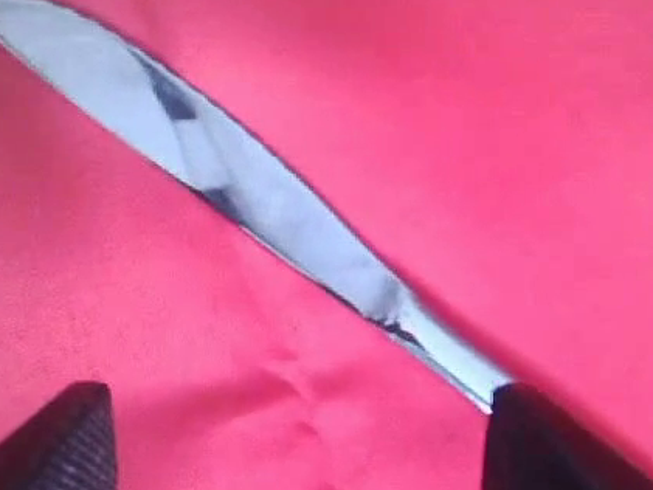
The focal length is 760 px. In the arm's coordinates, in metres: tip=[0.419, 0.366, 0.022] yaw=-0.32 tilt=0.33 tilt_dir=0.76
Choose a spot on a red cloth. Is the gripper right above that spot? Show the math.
Red cloth: at (534, 84)
Going straight down, the gripper lands at: (275, 378)
Error right in the picture: about 0.054 m
Error up in the picture: about 0.061 m
Picture right, in the arm's axes = (cos(yaw), sin(yaw)) = (cos(-0.32), sin(-0.32)) = (0.949, -0.315)
Picture up, in the arm's axes = (-sin(yaw), cos(yaw)) = (0.315, 0.949)
Move = error right * picture right + error up * picture up = 0.054 * (0.949, -0.315) + 0.061 * (0.315, 0.949) = (0.070, 0.041) m
New position = tip + move = (0.419, 0.366) + (0.070, 0.041) = (0.489, 0.407) m
Distance to move = sqrt(0.070^2 + 0.041^2) = 0.081 m
Lined up (within 0.02 m)? 0.081 >= 0.02, so no
